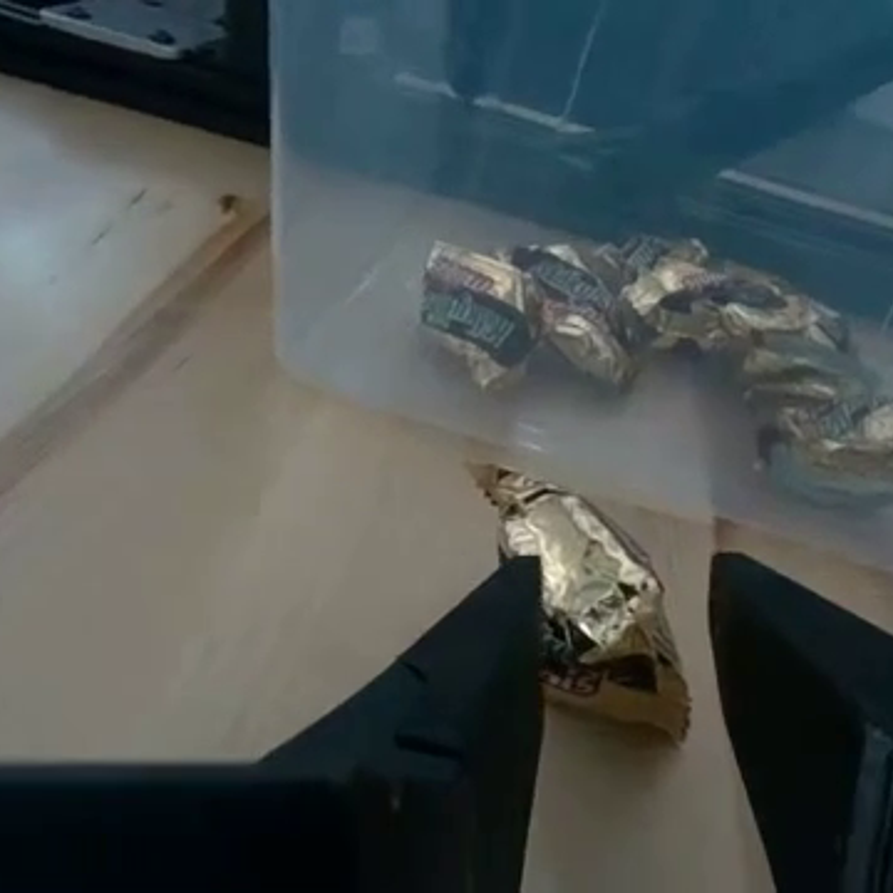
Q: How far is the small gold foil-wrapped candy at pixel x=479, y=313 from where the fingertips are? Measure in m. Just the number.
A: 0.10
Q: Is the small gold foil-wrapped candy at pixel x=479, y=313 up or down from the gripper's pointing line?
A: up
